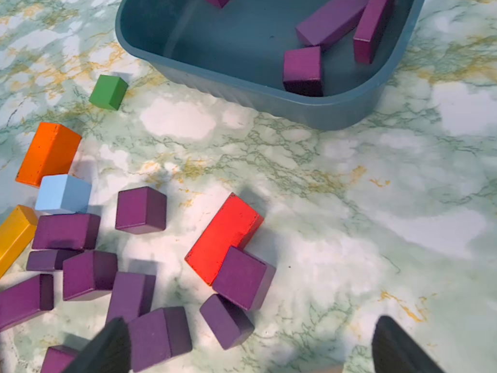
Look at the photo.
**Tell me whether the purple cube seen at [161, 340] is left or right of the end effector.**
left

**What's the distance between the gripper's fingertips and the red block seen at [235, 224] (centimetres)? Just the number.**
14.7

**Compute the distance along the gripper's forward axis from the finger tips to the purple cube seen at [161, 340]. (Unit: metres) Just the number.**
0.075

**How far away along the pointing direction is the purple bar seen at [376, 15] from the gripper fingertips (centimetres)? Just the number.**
20.6

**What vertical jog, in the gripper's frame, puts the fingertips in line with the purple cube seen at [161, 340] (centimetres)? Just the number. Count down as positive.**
11.1

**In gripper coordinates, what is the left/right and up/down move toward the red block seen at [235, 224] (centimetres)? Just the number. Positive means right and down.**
[-0.6, 6.6]

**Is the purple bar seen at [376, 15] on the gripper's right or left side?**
right

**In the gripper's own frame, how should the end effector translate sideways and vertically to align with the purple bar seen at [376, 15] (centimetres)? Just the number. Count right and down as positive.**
[10.2, -6.3]

